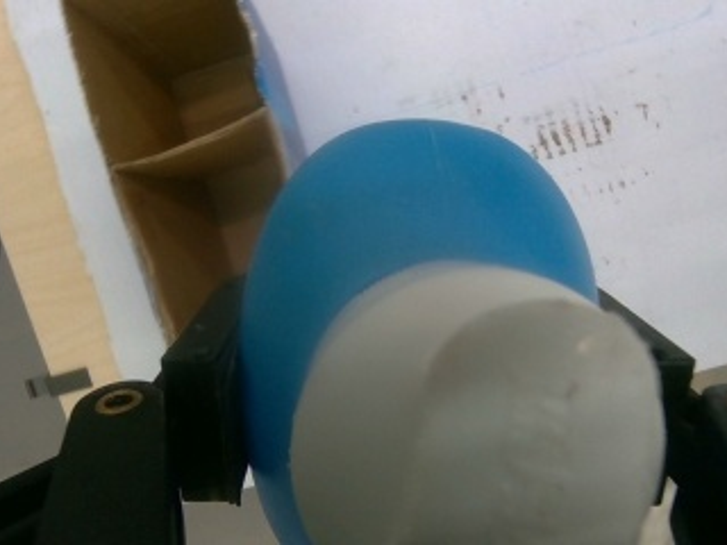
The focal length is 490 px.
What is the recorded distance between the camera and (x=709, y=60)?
0.429 metres

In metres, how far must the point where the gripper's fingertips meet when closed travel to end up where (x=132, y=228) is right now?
0.225

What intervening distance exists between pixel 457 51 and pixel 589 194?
0.171m

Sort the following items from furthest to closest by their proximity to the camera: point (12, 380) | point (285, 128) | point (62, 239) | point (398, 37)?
point (12, 380) > point (62, 239) > point (398, 37) > point (285, 128)

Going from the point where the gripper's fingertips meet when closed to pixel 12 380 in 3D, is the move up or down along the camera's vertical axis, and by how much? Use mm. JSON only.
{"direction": "down", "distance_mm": 260}

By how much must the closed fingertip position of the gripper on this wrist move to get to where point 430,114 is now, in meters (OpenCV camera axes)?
(0.050, -0.144, 0.318)

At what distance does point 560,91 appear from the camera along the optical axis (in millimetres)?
430

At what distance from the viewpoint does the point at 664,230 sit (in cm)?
44.3

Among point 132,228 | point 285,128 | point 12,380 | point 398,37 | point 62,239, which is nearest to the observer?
point 132,228

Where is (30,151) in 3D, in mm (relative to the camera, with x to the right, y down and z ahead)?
(-317, -116, 457)

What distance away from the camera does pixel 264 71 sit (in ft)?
0.953

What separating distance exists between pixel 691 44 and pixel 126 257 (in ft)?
1.772

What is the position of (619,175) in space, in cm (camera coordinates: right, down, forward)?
(22.6, -8.5, 43.8)

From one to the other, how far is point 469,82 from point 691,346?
31.3cm

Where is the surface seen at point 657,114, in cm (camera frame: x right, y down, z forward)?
(25.7, -13.8, 43.3)

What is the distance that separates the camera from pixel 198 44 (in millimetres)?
380

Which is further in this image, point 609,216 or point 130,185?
point 609,216

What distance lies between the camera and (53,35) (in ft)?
1.415

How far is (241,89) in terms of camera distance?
16.81 inches

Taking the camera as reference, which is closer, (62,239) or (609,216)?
(609,216)

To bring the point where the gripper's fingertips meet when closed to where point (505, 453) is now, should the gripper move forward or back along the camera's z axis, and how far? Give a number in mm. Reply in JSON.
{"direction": "back", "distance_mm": 62}

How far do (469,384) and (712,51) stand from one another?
51.6cm

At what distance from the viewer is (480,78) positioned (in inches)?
16.85

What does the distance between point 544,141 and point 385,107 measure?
14.3 centimetres

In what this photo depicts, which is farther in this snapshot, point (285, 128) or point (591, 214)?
point (591, 214)

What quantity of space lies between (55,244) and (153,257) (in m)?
0.248

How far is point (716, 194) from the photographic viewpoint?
0.441 metres
